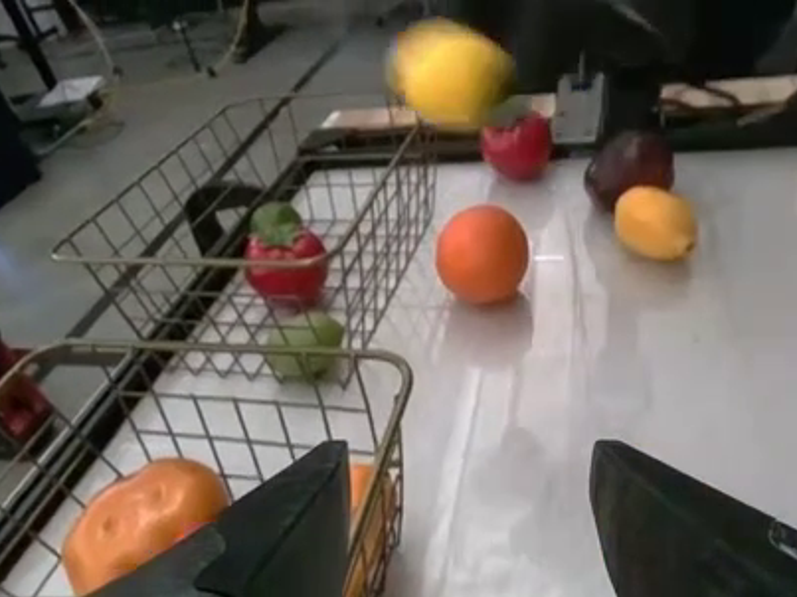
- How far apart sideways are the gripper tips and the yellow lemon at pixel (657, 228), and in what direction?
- Right 17.7 cm.
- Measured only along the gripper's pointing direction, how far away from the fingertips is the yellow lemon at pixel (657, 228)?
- About 40.1 cm.
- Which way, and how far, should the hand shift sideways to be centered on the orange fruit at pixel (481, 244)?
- Right 4.0 cm.
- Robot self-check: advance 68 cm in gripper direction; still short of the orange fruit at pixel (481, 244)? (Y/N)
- N.
